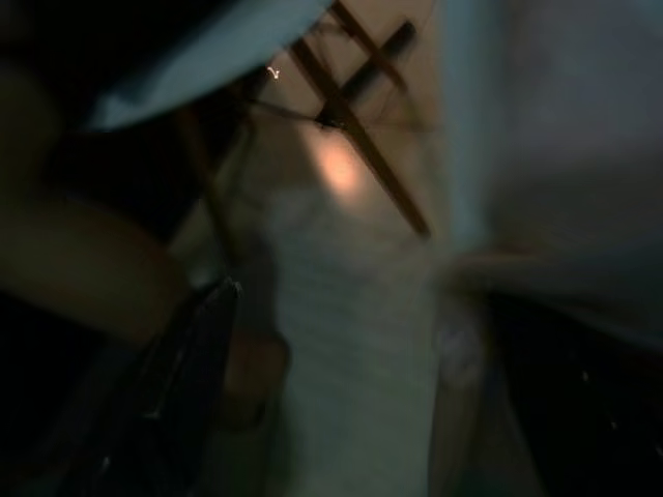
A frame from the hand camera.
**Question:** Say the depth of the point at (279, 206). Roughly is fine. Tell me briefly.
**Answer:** Approximately 82cm.

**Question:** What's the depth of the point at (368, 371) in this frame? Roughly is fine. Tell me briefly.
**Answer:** 59cm, roughly.

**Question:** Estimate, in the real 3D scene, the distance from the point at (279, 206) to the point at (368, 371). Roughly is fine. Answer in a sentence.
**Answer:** My estimate is 38cm.

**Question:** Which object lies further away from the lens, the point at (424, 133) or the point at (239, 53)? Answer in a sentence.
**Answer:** That's the point at (424, 133).

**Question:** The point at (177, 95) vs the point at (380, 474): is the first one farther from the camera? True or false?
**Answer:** False

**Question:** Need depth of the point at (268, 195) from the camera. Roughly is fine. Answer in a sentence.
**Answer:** It's roughly 85cm from the lens.

